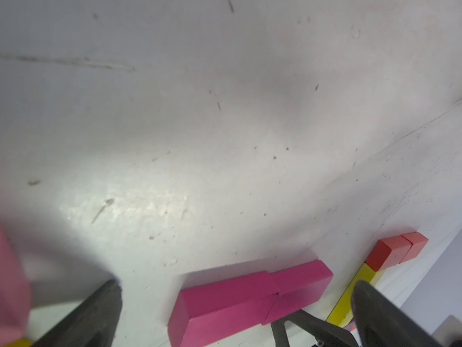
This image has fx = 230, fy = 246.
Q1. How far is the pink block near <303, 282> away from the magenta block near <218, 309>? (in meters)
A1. Looks like 0.069 meters.

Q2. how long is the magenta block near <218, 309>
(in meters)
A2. Best guess, 0.065 meters.

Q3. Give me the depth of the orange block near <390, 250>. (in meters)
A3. About 0.237 meters.

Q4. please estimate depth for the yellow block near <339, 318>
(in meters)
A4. Close to 0.271 meters.

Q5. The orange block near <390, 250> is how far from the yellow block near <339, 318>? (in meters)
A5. Approximately 0.099 meters.

